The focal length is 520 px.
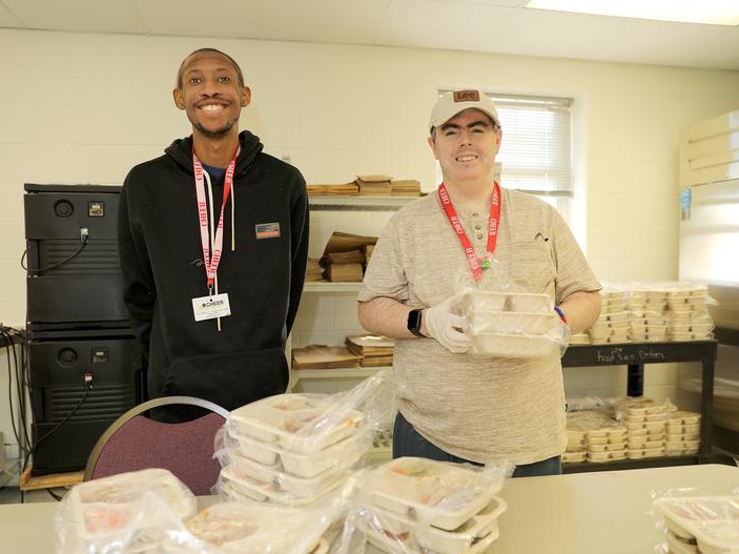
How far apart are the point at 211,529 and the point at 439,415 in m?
0.81

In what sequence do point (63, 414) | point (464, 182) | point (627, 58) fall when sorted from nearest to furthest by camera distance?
1. point (464, 182)
2. point (63, 414)
3. point (627, 58)

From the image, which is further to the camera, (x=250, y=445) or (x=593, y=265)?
(x=593, y=265)

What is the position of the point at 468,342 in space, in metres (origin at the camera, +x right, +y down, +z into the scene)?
(0.25, 0.16, 1.30)

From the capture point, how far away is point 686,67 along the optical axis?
386 cm

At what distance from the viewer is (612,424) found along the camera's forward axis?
3273 millimetres

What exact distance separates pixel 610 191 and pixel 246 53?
8.84ft

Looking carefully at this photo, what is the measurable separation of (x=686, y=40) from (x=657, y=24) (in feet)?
1.30

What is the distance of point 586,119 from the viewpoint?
374 centimetres

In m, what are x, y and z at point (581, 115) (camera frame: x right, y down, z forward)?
(1.53, -1.17, 3.77)

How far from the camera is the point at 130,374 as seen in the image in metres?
2.69

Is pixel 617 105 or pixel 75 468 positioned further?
pixel 617 105

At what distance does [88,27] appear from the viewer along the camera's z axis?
10.1ft

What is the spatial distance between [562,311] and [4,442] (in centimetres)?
337

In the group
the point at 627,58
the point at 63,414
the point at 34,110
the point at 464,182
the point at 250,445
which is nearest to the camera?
the point at 250,445

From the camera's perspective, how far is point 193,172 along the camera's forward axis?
1851 mm

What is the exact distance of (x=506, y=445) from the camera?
1418mm

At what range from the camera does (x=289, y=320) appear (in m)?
2.23

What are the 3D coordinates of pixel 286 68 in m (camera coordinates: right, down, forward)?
(-0.53, -1.34, 3.31)

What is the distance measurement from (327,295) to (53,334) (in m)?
1.56

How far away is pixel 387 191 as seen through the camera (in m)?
2.85

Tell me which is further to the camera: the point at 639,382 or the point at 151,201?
the point at 639,382

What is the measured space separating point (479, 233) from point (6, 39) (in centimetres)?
320
